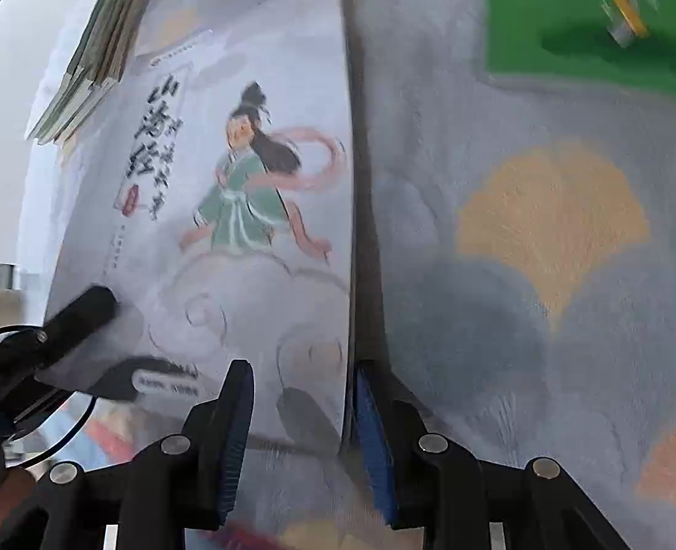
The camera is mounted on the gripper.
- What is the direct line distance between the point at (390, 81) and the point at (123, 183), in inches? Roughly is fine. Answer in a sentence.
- A straight line from the point at (390, 81) to the point at (123, 183) would be 6 in long.
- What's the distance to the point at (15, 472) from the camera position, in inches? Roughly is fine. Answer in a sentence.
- Along the camera's viewing axis, the point at (15, 472) is 5 in out.
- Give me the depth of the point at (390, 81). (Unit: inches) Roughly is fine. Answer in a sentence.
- Looking through the camera, the point at (390, 81) is about 5 in away.
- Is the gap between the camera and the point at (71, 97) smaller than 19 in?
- yes
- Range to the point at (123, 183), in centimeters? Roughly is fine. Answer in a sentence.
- Seen from the camera, the point at (123, 183) lies at a depth of 20 cm.
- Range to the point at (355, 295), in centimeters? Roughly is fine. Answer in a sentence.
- The z-distance from the camera to the point at (355, 295) is 12 cm.
